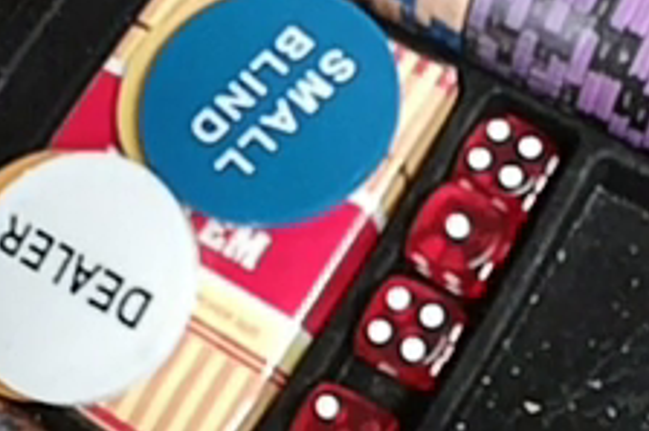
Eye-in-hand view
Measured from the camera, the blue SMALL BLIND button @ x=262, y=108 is 17.4 centimetres away.
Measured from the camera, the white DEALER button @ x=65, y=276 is 16.9 centimetres away.
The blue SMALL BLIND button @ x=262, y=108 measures 4.8 centimetres across.
